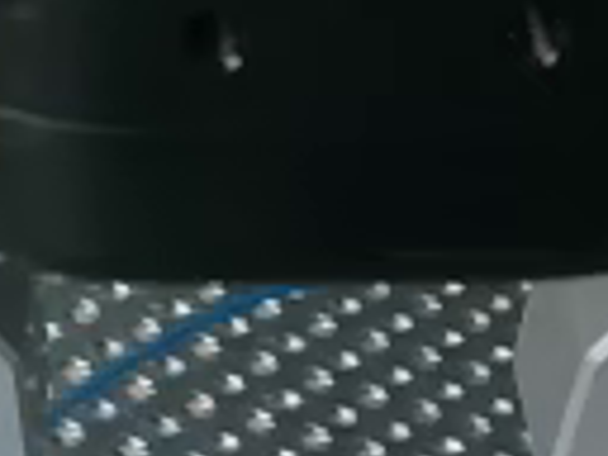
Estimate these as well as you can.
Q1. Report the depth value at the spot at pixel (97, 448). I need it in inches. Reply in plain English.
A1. Seen from the camera, the spot at pixel (97, 448) lies at a depth of 15.7 inches.

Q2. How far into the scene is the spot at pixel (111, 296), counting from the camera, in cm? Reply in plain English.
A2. Measured from the camera, the spot at pixel (111, 296) is 42.7 centimeters away.

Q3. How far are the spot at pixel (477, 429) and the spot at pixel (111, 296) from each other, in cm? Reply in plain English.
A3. The spot at pixel (477, 429) and the spot at pixel (111, 296) sit about 13.1 centimeters from each other.

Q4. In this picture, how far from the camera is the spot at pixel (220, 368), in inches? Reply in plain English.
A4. Measured from the camera, the spot at pixel (220, 368) is 17.1 inches away.

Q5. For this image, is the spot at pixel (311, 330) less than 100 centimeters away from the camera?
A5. Yep.

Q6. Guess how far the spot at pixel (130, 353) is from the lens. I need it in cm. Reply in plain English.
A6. Looking through the camera, the spot at pixel (130, 353) is about 42.0 centimeters away.

